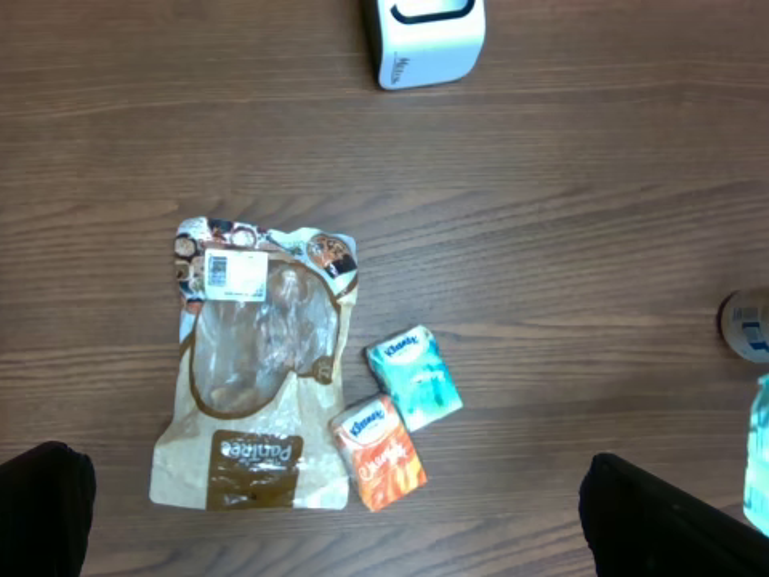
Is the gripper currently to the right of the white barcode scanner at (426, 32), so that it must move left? No.
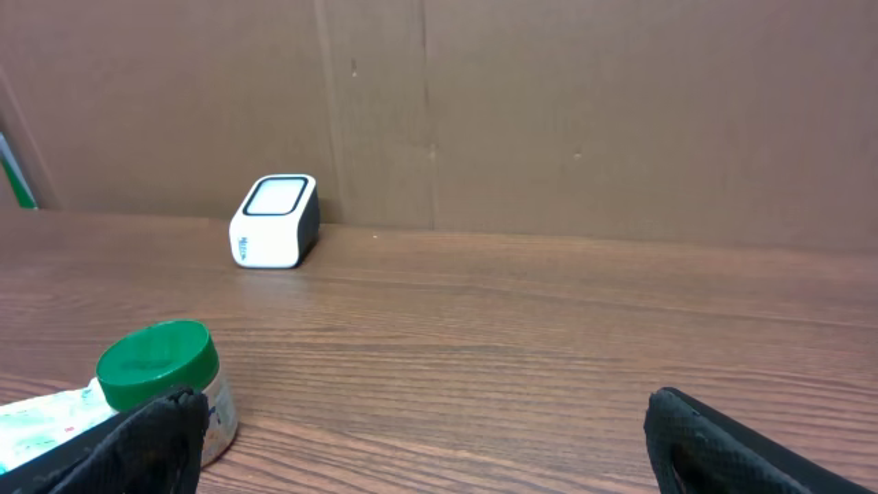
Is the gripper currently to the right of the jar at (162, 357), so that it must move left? Yes.
